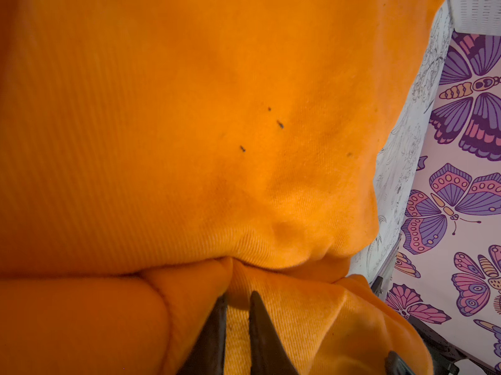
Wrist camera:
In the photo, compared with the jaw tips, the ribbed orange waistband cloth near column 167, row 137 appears higher.
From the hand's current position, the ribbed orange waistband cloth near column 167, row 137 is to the left.
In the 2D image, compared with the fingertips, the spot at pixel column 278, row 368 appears lower.
